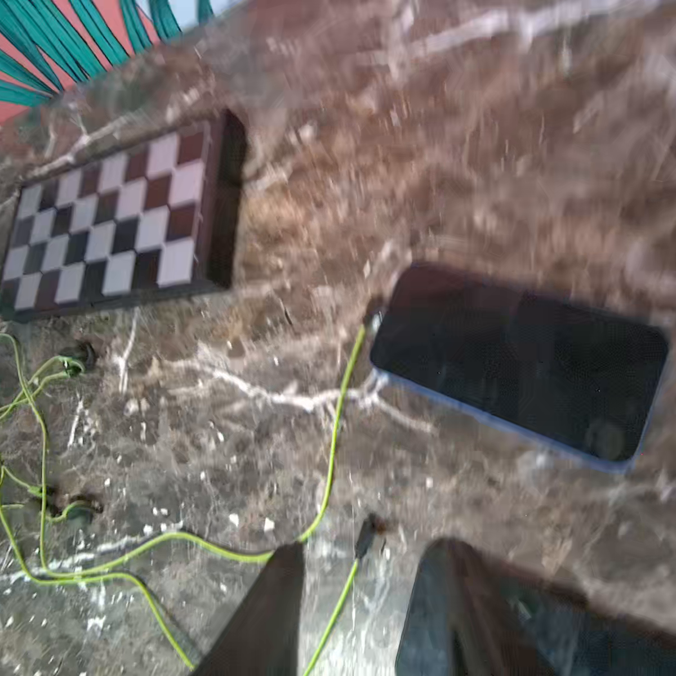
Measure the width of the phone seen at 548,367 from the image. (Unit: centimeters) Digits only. 7.0
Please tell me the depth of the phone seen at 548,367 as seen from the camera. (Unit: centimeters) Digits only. 19.6
